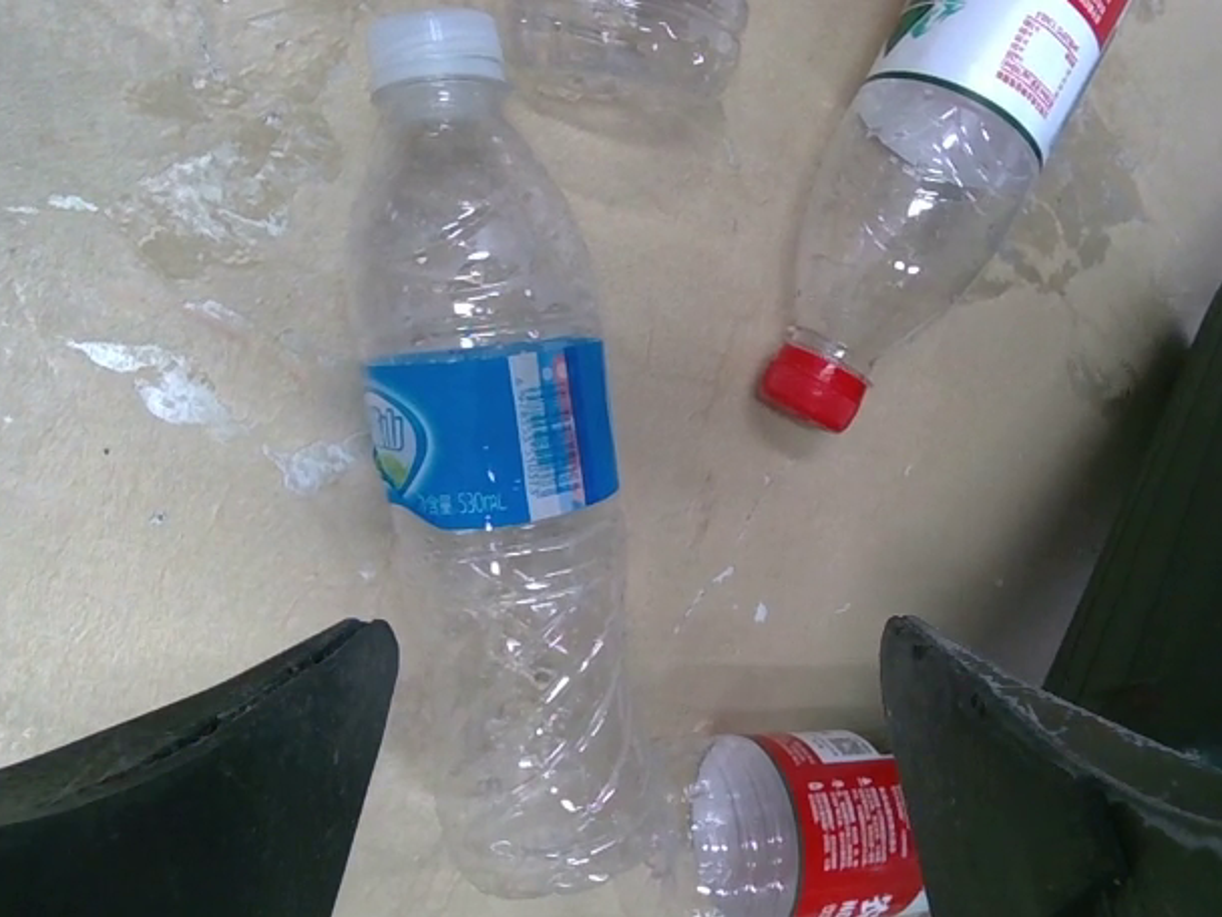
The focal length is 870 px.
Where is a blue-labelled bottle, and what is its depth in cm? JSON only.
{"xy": [473, 290], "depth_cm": 19.2}
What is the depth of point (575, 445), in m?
0.21
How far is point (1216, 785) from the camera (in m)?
0.08
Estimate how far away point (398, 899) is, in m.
0.26
